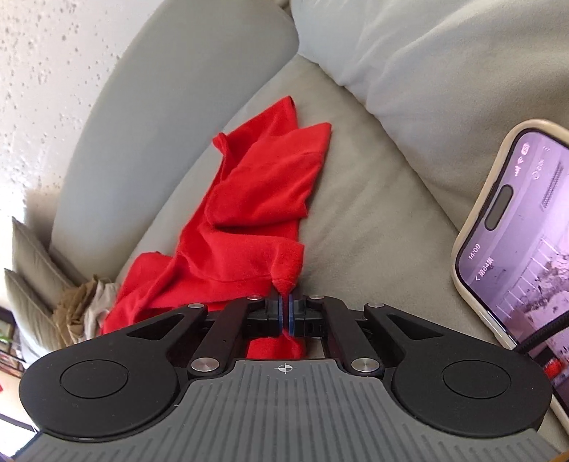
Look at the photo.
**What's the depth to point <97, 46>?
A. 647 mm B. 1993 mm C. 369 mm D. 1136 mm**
C

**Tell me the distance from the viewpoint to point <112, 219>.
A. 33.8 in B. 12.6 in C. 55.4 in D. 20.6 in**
D

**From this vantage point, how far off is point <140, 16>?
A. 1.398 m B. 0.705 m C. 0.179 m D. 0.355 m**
D

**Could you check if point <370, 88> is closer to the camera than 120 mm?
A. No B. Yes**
A

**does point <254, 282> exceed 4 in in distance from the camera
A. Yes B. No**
A

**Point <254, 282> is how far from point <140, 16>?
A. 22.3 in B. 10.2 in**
A

